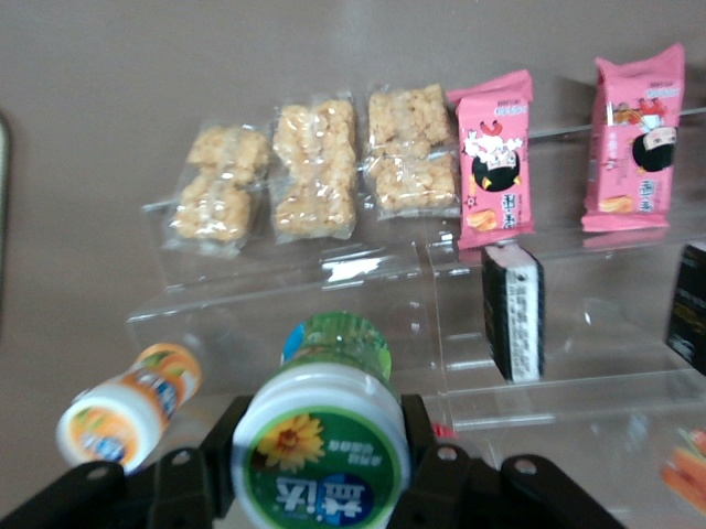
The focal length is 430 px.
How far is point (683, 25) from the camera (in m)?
0.33
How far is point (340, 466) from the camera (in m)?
0.12
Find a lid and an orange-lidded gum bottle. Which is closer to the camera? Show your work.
Lid: at (321, 450), depth ≈ 11.9 cm
Orange-lidded gum bottle: at (128, 405), depth ≈ 25.7 cm
Compare the depths: 11.9 < 25.7
Closer to the camera: lid
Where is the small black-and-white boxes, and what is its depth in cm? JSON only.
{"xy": [513, 312], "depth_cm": 24.9}
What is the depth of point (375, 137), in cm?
33.9
